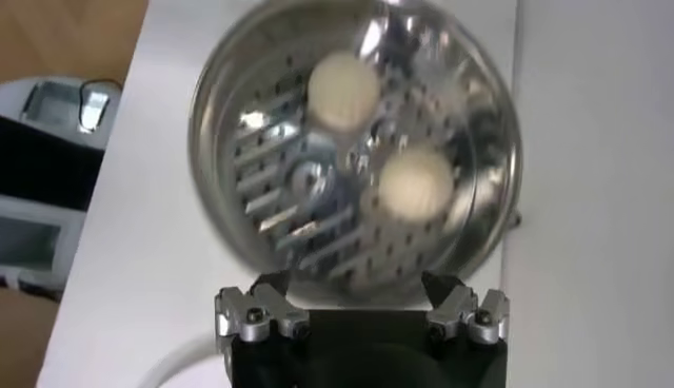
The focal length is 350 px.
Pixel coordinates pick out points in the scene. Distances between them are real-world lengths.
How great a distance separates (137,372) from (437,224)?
1.370 feet

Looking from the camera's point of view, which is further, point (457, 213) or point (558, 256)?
point (558, 256)

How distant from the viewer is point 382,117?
0.380 meters

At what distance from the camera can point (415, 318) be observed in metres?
0.161

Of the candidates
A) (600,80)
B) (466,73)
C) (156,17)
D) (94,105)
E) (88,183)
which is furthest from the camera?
(94,105)

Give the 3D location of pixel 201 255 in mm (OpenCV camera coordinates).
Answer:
(-190, 82, 470)

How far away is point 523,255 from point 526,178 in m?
0.125

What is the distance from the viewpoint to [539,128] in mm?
579

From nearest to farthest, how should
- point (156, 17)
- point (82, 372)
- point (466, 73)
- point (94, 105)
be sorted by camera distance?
point (466, 73), point (82, 372), point (156, 17), point (94, 105)

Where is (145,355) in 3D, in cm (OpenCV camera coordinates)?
(-25.2, 20.6, 44.1)

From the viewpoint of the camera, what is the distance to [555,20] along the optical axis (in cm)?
62.2

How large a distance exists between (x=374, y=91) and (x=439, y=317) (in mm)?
254

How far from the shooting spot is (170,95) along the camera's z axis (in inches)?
19.75

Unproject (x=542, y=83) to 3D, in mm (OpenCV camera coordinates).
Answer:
(350, -193, 593)

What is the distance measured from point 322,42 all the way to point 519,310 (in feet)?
1.550

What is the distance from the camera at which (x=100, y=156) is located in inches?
36.76

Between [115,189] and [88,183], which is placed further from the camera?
[88,183]

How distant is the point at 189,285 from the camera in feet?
1.516

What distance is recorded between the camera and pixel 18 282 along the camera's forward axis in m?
0.878

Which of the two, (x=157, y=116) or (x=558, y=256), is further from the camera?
(x=558, y=256)

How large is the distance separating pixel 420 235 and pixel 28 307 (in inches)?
50.49

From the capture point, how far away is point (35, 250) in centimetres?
88.5

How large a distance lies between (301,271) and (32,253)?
3.066 ft
